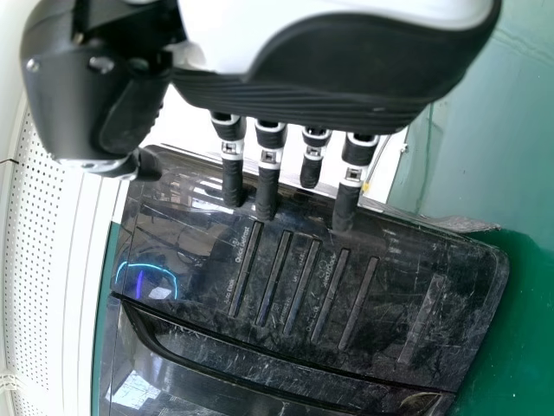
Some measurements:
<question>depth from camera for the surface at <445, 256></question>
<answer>17.7 cm</answer>
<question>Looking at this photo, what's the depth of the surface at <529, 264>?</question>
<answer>17.2 cm</answer>
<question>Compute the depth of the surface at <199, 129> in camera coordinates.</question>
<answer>56.3 cm</answer>
